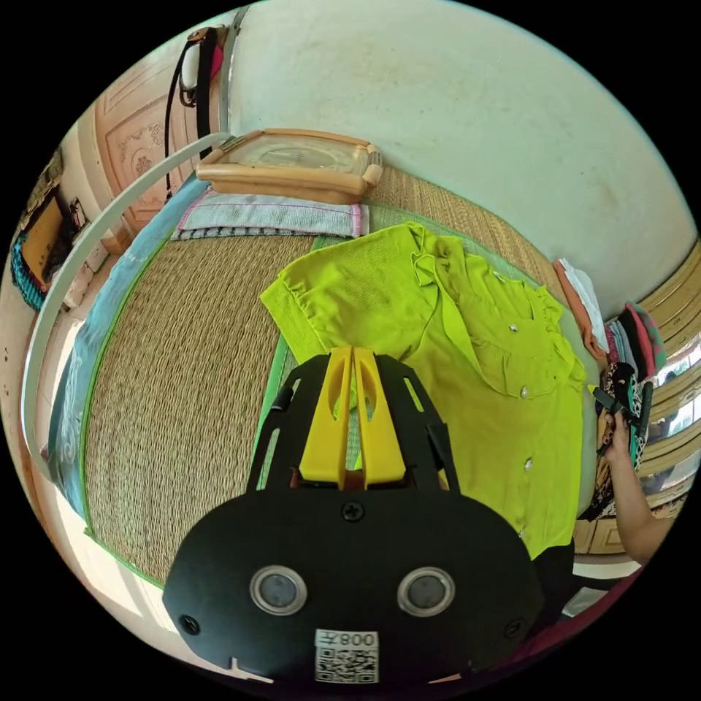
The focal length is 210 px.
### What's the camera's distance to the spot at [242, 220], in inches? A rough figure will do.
The spot at [242, 220] has a depth from the camera of 11 in.

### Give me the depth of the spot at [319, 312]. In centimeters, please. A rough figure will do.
From where the picture was taken, the spot at [319, 312] is about 25 cm away.

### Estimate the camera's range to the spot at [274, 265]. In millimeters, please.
Measured from the camera, the spot at [274, 265] is 288 mm away.

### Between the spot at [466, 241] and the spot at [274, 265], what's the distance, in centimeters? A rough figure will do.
Measured point to point, the spot at [466, 241] and the spot at [274, 265] are 47 cm apart.

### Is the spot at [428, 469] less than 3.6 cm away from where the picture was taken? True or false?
False

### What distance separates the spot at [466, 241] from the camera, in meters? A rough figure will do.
Looking through the camera, the spot at [466, 241] is about 0.44 m away.

